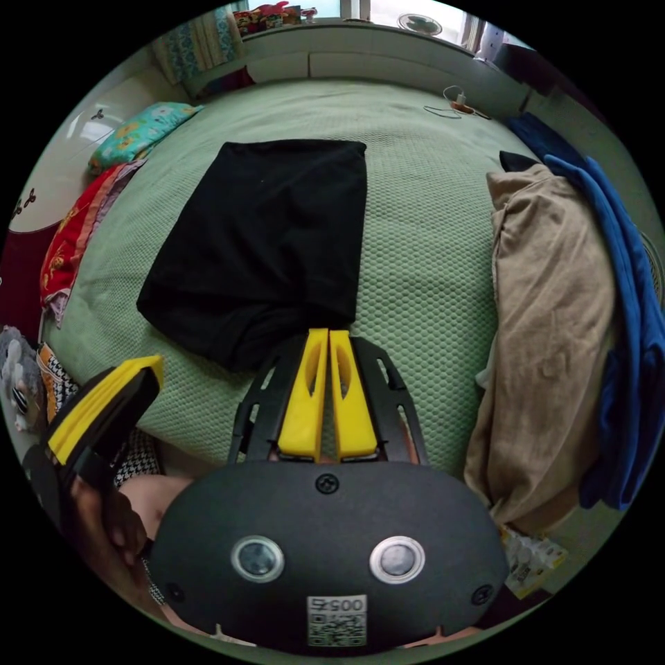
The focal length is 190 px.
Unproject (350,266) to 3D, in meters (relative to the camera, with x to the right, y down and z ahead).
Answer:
(0.014, -0.068, 0.179)

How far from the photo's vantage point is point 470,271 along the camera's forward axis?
0.17m

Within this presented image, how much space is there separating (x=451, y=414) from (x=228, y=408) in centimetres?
21.5

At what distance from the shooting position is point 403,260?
18.4cm

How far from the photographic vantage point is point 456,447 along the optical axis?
0.15 m

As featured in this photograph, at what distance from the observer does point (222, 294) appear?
0.17 meters

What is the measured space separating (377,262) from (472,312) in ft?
0.36

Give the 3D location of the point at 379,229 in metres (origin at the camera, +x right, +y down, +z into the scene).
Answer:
(0.048, -0.119, 0.193)

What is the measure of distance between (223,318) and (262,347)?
0.05 metres

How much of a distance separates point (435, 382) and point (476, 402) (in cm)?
5.1

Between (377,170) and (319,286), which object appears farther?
(377,170)

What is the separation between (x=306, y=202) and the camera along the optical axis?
0.604ft

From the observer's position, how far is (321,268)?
0.556 feet

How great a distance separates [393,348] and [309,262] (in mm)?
109

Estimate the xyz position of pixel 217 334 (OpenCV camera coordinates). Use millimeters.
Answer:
(-114, -4, 166)

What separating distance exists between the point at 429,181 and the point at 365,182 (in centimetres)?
9.5

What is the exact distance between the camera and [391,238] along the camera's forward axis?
0.19 m

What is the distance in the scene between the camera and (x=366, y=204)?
0.20m

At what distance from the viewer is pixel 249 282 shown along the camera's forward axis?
17.5cm

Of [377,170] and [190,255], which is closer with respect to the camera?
[190,255]
